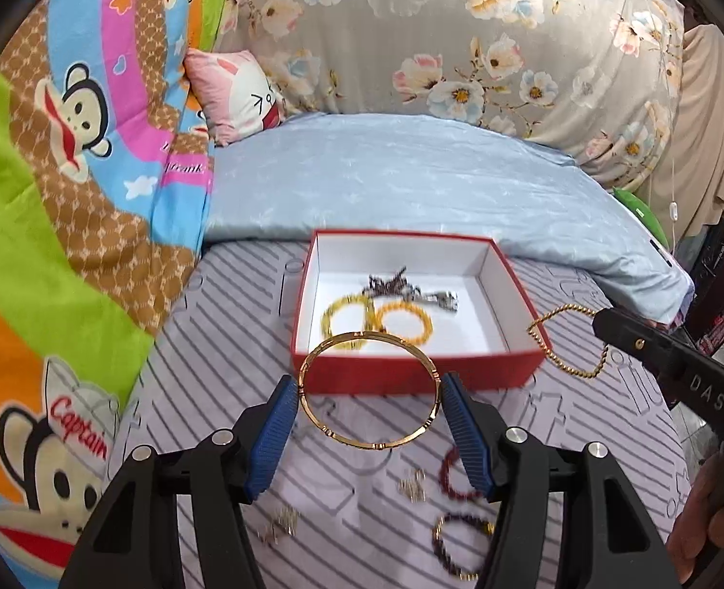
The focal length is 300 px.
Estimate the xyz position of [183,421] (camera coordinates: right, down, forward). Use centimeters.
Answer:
(-16.7, 11.7, 22.1)

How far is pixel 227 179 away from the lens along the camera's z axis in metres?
0.530

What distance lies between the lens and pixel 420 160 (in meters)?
0.666

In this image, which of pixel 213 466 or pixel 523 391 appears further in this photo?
pixel 523 391

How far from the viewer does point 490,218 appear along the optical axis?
464 millimetres

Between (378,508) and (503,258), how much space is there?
300 millimetres

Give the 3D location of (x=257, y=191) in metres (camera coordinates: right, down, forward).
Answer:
(-0.187, -0.184, 0.485)

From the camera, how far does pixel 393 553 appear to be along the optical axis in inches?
6.24

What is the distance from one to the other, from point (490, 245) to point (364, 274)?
17.2 centimetres

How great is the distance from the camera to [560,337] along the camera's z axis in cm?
31.8

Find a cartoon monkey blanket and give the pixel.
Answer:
(68, 180)

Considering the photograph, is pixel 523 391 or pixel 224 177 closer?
pixel 523 391

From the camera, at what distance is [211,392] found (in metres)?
0.249

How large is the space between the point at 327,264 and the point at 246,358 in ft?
0.528

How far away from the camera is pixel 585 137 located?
837mm

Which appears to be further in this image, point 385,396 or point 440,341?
point 440,341

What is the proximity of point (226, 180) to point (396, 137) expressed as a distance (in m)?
0.538

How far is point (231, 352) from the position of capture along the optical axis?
0.933ft
